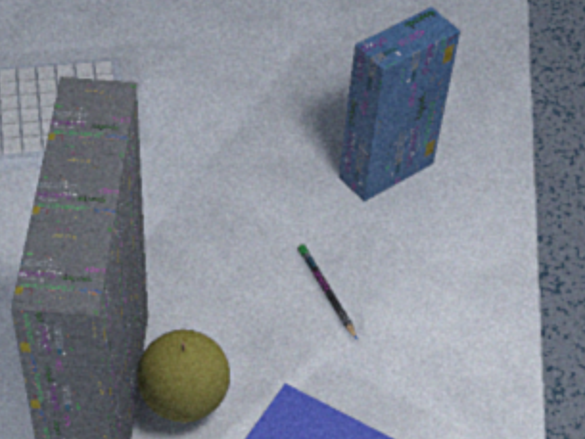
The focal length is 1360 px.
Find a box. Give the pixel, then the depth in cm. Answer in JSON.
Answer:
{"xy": [85, 300], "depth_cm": 83.9}

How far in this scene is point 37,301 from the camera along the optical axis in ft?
2.74

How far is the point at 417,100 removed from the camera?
48.04 inches

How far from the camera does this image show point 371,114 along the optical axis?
120.0 centimetres

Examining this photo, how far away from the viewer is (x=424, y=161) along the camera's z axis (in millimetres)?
1303

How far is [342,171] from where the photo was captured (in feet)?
4.22

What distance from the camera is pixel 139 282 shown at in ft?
3.53

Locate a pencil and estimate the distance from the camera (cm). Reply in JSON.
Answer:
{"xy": [327, 288], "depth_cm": 120.1}

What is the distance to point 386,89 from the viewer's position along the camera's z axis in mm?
1175

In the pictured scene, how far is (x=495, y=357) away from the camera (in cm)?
117.2
